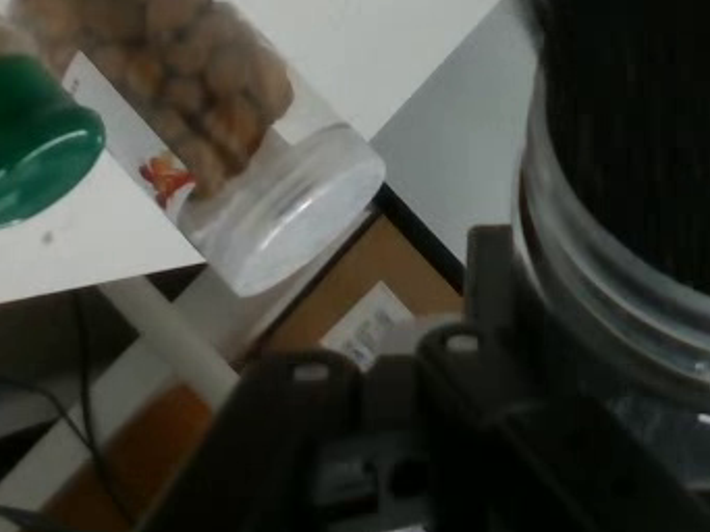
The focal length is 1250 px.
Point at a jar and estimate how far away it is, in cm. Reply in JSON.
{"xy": [216, 129], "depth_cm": 39.8}
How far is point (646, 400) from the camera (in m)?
0.157
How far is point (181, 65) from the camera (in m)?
0.402
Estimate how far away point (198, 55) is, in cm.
40.5
